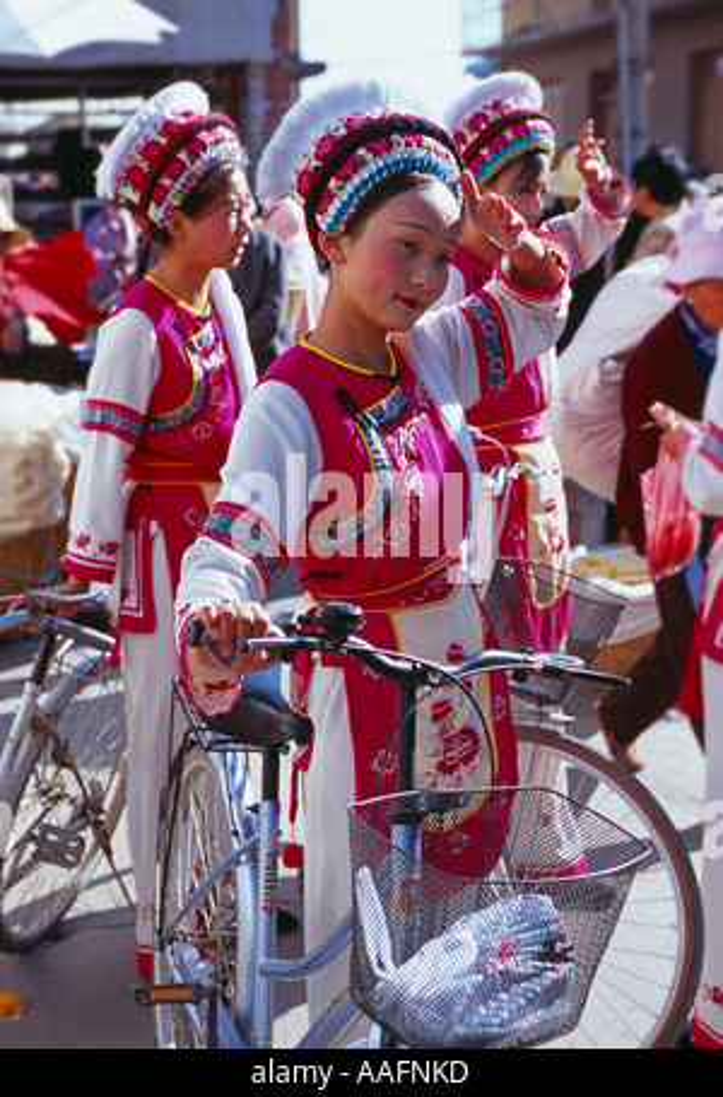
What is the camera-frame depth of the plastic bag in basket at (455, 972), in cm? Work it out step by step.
Edge pixels: (365, 956), (574, 956)
Real size across the view ~ 24.3 cm
Size in the image = 574 - 365 = 209 px
Focal length ~ 1430 px
Depth = focal length * real size / size in the image = 1430 * 24.3 / 209 = 166.3 cm
